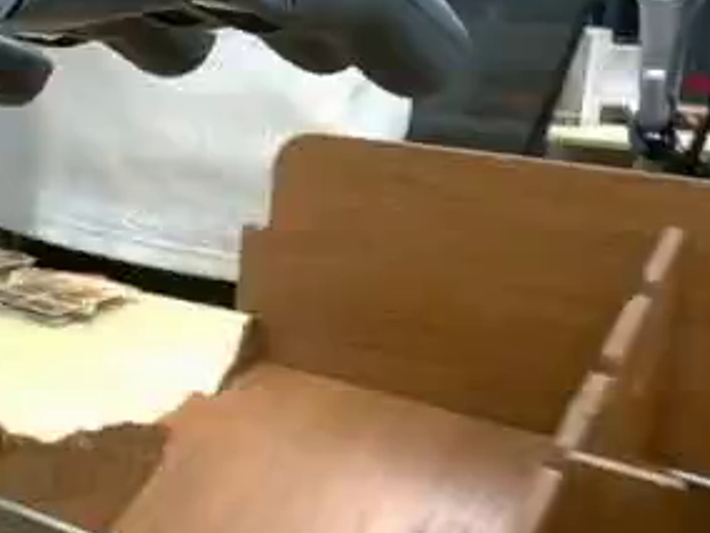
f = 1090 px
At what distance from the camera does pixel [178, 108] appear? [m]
0.696 meters

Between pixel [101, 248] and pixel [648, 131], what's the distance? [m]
1.279 meters

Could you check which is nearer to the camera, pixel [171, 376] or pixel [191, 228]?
pixel [171, 376]

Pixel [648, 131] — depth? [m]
1.822 meters

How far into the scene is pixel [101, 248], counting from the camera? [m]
0.721 meters

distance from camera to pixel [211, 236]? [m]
0.713 meters

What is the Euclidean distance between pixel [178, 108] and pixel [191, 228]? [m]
0.079 meters

